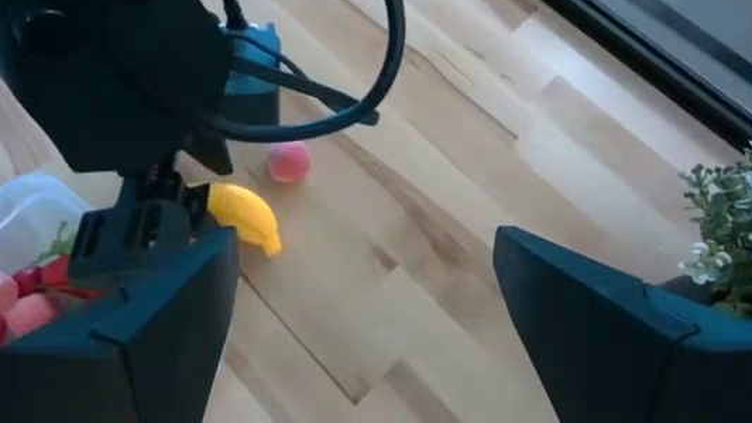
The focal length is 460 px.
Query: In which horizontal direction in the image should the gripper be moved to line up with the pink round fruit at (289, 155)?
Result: left
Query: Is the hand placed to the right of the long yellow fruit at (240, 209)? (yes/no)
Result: Yes
